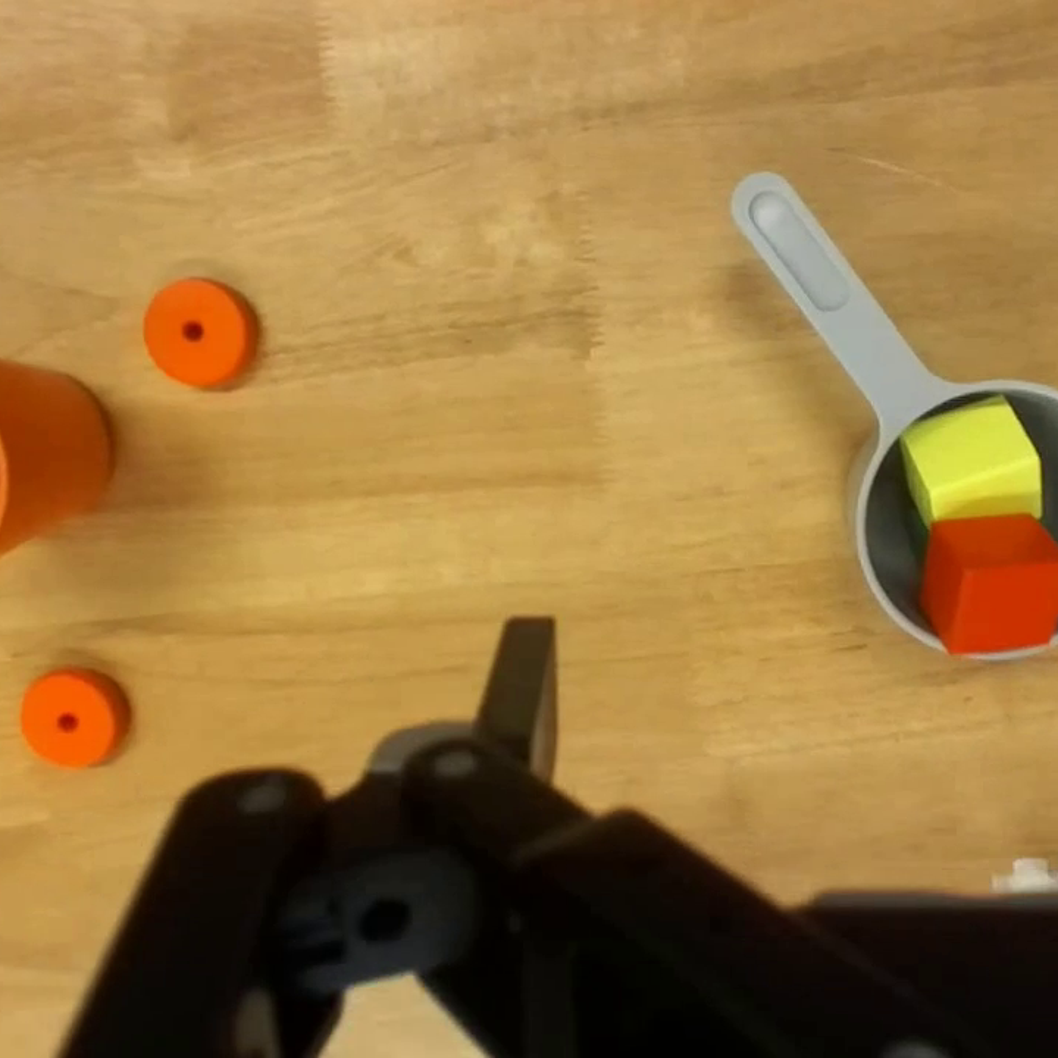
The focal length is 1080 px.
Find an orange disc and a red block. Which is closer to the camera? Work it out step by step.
Orange disc: at (202, 321), depth: about 37.0 cm
Red block: at (998, 567), depth: about 31.2 cm
Depths: 31.2 < 37.0
Closer: red block
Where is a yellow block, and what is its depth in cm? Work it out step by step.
Location: (972, 465)
Endpoints: (907, 477), (1037, 452)
Apparent size = sqrt((1037 - 907)^2 + (477 - 452)^2) = 132 px
Physical size: about 3.8 cm
Distance from the camera = focal length * physical size / apparent size = 1080 * 3.8 / 132 = 31.1 cm
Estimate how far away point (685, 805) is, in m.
0.408
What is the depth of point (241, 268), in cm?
37.7
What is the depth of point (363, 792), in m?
0.119
